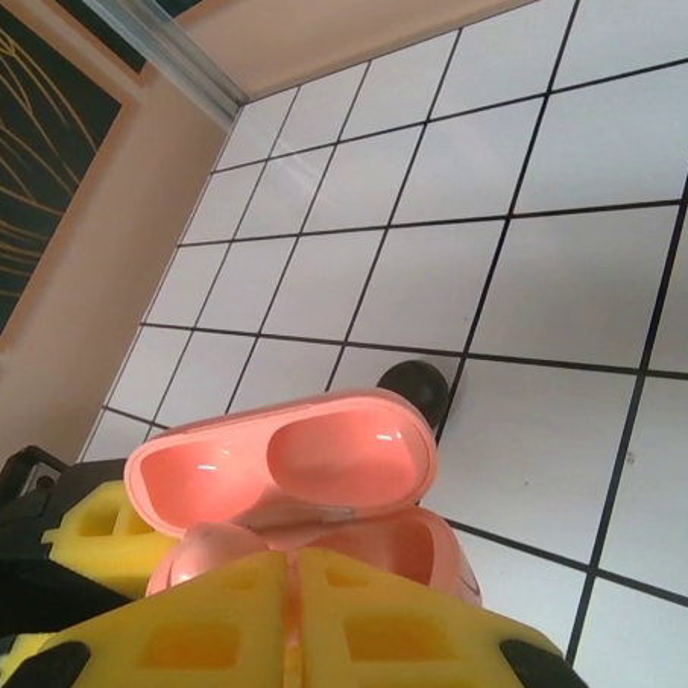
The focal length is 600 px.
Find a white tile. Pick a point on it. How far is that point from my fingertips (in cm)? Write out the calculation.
Where the fingertips would meet: at (292, 580), depth ~ 9.3 cm
White tile: at (571, 298), depth ~ 33.9 cm
Ahead = object depth - fingertip depth = 33.9 - 9.3 = 24.6 cm
Right of the fingertips ~ 16.4 cm
Down from the fingertips ~ -6.9 cm
Total distance = sqrt(ahead**2 + right**2 + down**2) = sqrt(24.6**2 + 16.4**2 + (-6.9)**2) = 30.4 cm
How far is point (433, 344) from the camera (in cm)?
39.0
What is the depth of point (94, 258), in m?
0.698
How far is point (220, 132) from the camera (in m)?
0.796
